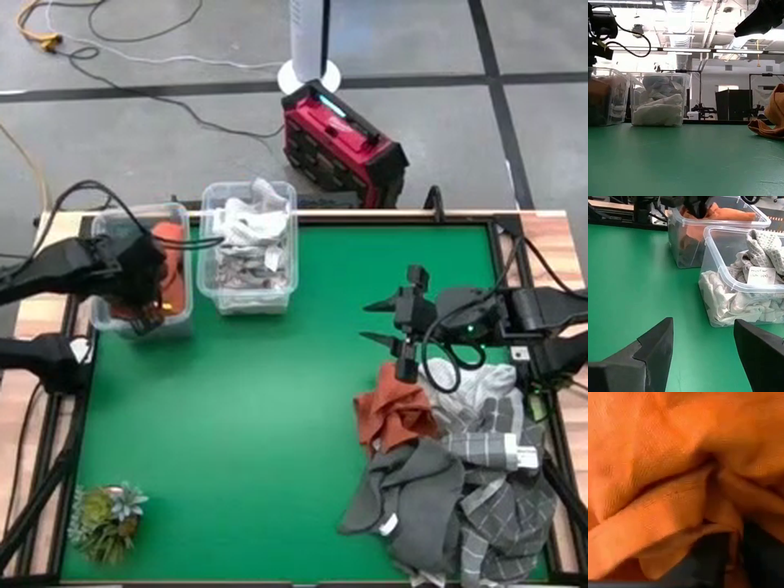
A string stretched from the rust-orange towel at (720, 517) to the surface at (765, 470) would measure 0.023 meters.
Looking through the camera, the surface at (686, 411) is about 0.080 meters away.
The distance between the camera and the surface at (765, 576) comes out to 0.071 meters.
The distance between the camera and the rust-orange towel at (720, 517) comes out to 0.084 meters.
